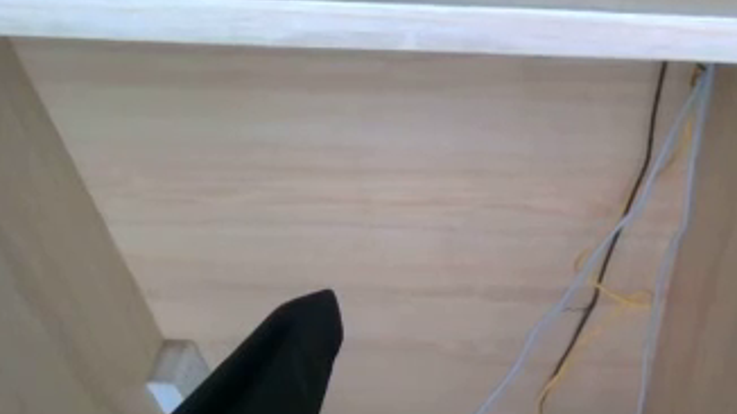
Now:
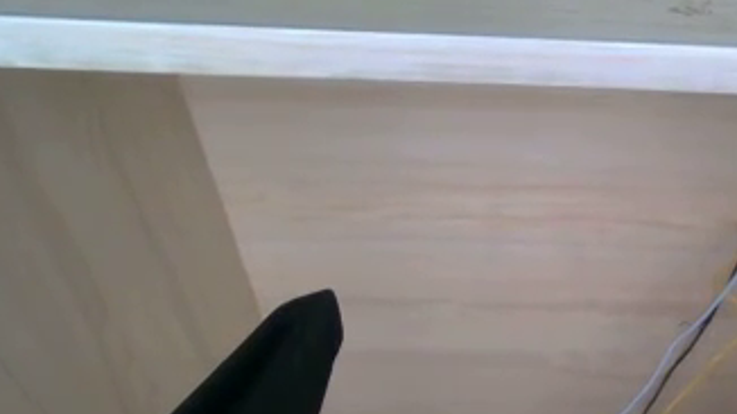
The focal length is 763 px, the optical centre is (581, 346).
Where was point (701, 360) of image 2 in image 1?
[592, 347]
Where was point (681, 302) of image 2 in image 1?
[561, 287]
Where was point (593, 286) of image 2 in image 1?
[470, 271]
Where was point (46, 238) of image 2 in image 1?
out of view
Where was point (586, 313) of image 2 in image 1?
[468, 298]
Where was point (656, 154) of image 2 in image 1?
[511, 137]
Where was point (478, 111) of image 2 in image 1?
[325, 93]
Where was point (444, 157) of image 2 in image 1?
[299, 139]
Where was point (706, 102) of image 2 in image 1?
[552, 84]
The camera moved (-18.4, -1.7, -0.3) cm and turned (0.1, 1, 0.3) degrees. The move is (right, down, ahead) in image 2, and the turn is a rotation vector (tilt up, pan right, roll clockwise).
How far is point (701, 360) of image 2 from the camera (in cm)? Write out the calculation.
Same point in image 1: (592, 347)
Lens distortion: small
With the camera's turn undone = (592, 347) rotated by (-0.1, -1, -0.3) degrees = (579, 348)
Disparity in x = 579 - 701 = -122 px
Pixels from centre = 579 - 581 = -2 px
Depth = (focal length * move right - pixels from centre * move ahead) / disparity = (763 * (-18.4) - (-2) * (-0.3)) / (-122) = (-14039.2 - 0.6) / (-122) = -14039.8 / (-122) = 115.1 cm
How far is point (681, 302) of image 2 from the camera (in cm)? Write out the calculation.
Same point in image 1: (561, 287)
Lens distortion: small
With the camera's turn undone = (561, 287) rotated by (-0.1, -1, -0.3) degrees = (547, 288)
Disparity in x = 547 - 681 = -134 px
Pixels from centre = 547 - 581 = -34 px
Depth = (focal length * move right - pixels from centre * move ahead) / disparity = (763 * (-18.4) - (-34) * (-0.3)) / (-134) = (-14039.2 - 10.2) / (-134) = -14049.4 / (-134) = 104.8 cm
